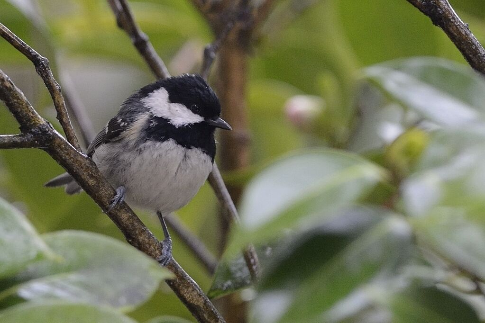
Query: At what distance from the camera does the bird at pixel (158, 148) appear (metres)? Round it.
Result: 0.35 metres
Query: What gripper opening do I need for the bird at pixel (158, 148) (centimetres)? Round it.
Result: 5 centimetres
